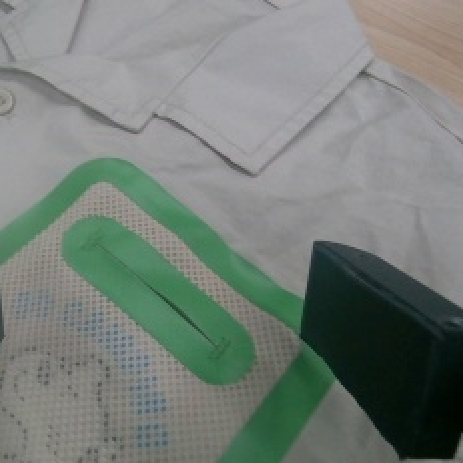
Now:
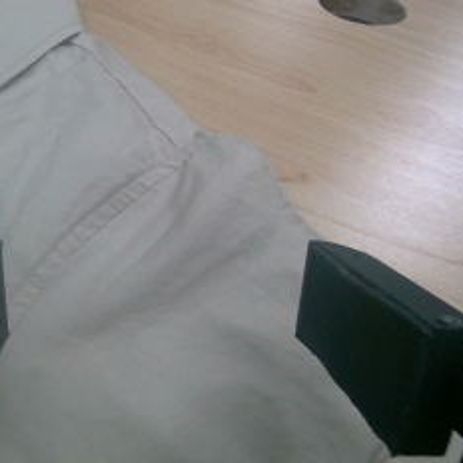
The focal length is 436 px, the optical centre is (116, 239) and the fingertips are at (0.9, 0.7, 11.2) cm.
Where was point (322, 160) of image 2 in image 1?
out of view
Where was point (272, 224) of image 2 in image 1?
out of view
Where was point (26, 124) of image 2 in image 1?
[351, 196]
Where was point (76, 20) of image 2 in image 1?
[365, 42]
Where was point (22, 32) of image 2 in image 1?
[310, 58]
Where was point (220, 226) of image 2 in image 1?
out of view
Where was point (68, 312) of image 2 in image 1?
out of view
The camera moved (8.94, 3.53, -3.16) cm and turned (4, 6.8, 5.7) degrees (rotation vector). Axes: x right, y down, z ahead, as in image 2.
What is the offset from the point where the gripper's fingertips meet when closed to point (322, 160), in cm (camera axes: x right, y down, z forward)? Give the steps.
In image 1: out of view, so can't triangulate
Depth ≈ 17.0 cm
Right of the camera = (x - centre x) * depth / focal length = (322 - 116) * 17.0 / 436 = 8.0 cm
Down from the camera = (y - centre y) * depth / focal length = (160 - 239) * 17.0 / 436 = -3.1 cm
Offset = (right, down, depth) - fingertips = (8.0, -3.1, 17.0) - (0.9, 0.7, 11.2) = (7.1, -3.8, 5.8) cm
Between the fingers? no
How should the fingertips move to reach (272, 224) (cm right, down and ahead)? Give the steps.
In image 1: out of view, so can't triangulate
Depth ≈ 14.9 cm
Right of the camera = (x - centre x) * depth / focal length = (272 - 116) * 14.9 / 436 = 5.3 cm
Down from the camera = (y - centre y) * depth / focal length = (224 - 239) * 14.9 / 436 = -0.5 cm
Offset = (right, down, depth) - fingertips = (5.3, -0.5, 14.9) - (0.9, 0.7, 11.2) = (4.4, -1.2, 3.7) cm
Between the fingers? no
